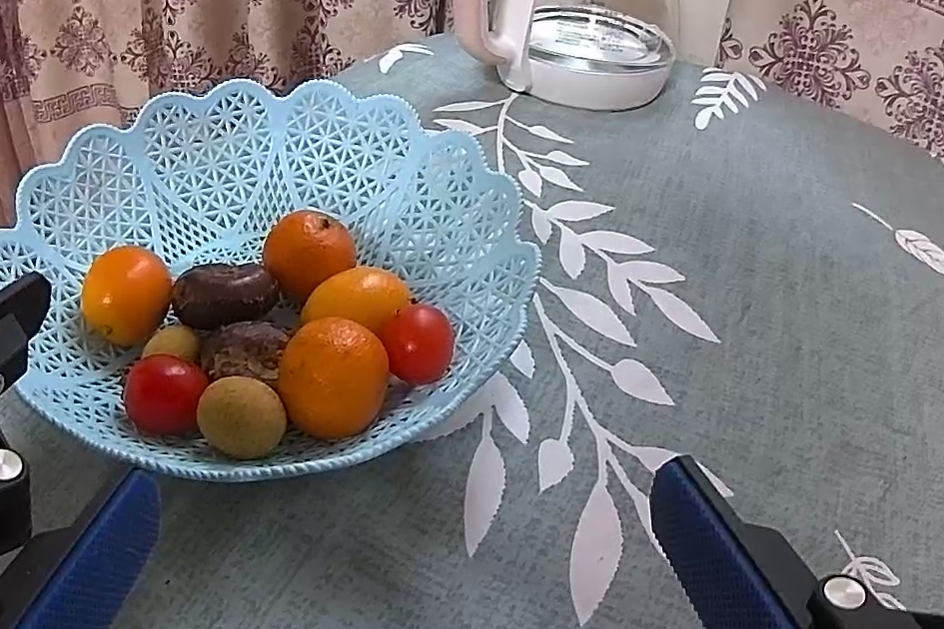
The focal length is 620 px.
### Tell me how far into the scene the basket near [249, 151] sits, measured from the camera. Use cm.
30.3 cm

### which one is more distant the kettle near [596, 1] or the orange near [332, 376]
the kettle

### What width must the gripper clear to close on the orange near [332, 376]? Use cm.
3.5 cm

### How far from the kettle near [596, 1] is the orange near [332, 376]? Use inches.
14.3 in

